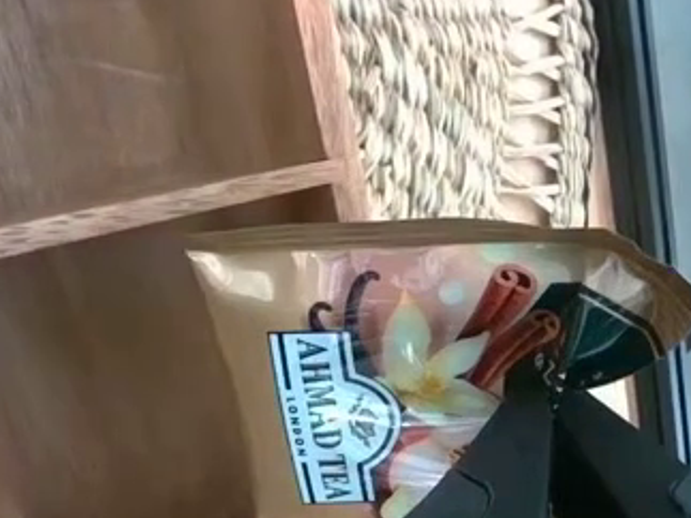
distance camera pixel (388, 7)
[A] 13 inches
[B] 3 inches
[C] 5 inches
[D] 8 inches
D
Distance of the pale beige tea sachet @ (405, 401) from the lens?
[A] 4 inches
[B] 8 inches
A
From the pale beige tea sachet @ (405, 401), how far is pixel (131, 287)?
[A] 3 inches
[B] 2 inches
A
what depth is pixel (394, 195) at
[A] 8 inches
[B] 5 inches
A
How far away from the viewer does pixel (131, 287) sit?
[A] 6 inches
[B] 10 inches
A
